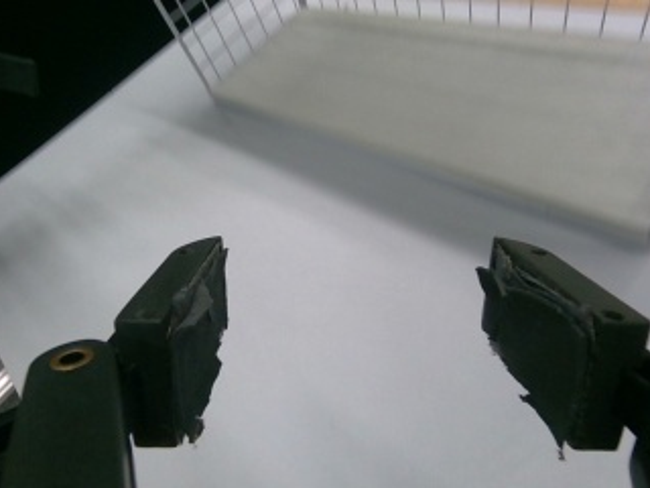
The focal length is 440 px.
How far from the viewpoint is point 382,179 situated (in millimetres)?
316

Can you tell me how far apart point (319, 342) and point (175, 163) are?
24.1cm

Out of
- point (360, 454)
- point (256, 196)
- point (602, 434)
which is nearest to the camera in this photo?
point (602, 434)

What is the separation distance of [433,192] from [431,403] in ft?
0.453

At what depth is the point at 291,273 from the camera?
0.295 meters

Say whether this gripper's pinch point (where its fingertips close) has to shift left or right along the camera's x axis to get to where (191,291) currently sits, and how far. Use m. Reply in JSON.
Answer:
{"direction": "left", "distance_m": 0.031}

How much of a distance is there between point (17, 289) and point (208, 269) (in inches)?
14.68

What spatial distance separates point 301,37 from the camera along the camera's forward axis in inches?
17.37

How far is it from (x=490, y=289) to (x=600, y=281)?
166mm

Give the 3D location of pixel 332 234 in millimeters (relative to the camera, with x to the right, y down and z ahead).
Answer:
(5, -6, 303)

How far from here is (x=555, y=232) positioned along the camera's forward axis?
25.1cm

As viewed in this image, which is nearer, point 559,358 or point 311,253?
point 559,358

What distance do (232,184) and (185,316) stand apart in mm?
301

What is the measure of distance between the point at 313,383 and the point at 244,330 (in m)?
0.061

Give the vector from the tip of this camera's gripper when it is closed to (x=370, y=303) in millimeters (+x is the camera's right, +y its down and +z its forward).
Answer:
(20, 27, 151)

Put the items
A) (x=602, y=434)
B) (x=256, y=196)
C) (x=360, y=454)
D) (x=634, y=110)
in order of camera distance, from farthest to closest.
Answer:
(x=256, y=196) → (x=634, y=110) → (x=360, y=454) → (x=602, y=434)

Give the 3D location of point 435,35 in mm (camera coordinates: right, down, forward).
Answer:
(93, -175, 370)

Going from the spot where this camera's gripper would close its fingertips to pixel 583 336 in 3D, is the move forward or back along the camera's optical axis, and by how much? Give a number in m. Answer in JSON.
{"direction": "back", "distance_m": 0.041}

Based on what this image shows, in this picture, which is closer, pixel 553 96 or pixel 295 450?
pixel 295 450

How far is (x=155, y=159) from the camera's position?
0.421 metres

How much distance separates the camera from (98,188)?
0.421 metres

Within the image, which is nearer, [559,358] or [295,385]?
[559,358]

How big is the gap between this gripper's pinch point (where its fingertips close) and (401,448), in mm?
138

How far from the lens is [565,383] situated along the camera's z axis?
0.076 m

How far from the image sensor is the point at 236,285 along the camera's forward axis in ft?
0.997

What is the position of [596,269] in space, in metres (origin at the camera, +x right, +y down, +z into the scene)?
(0.142, 0.013, 0.232)

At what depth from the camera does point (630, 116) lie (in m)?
0.262
